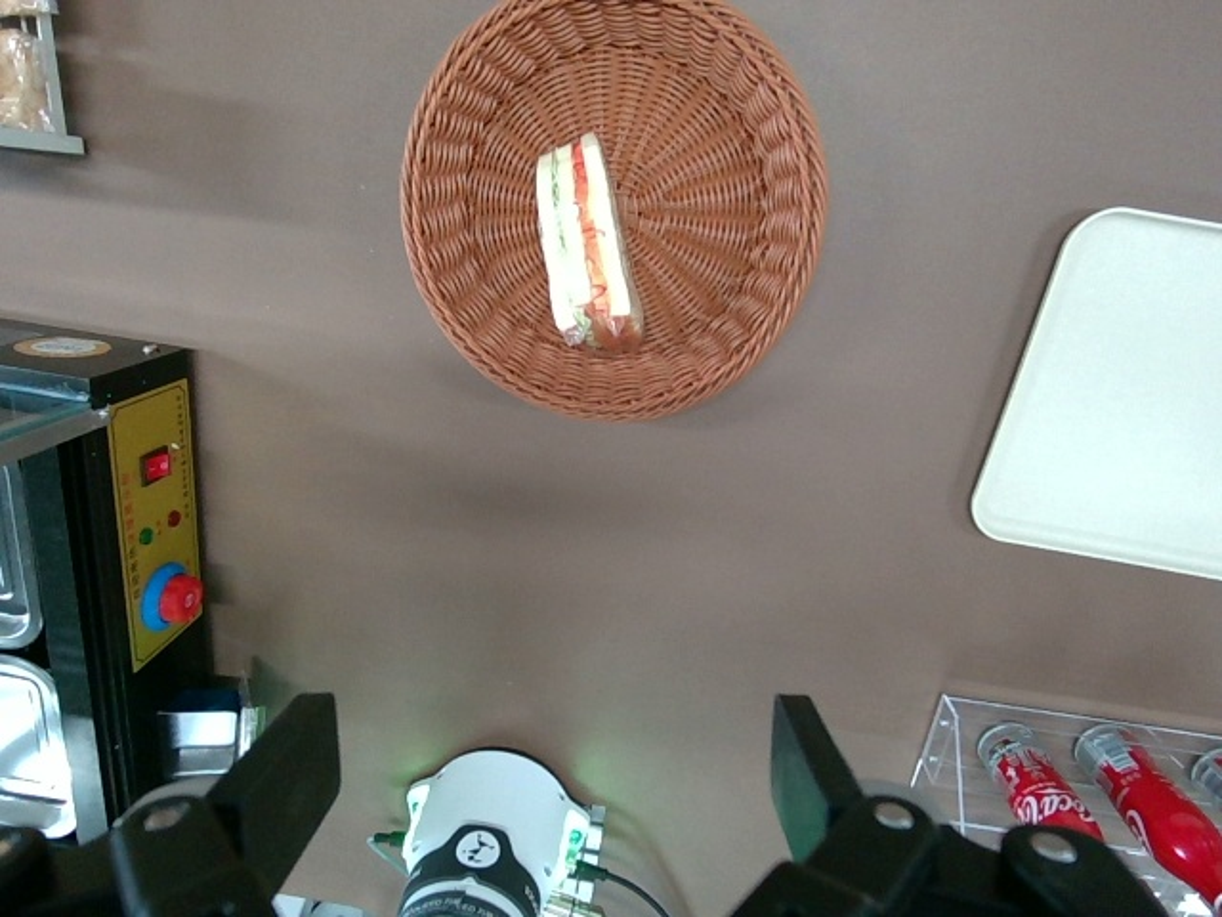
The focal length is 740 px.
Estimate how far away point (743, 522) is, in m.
0.635
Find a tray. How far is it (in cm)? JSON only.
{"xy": [1127, 402], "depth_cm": 57.4}
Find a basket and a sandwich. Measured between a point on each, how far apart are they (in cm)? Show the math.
Basket: pixel (736, 172), depth ≈ 53.1 cm
Sandwich: pixel (589, 237), depth ≈ 47.0 cm
Offset in the image plane ≈ 12.3 cm
Depth offset = 53.1 − 47.0 = 6.1 cm
Distance = √(offset in the image plane² + depth offset²) = √(12.3² + 6.1²) = 13.7 cm
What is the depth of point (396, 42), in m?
0.531
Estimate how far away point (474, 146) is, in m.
0.535
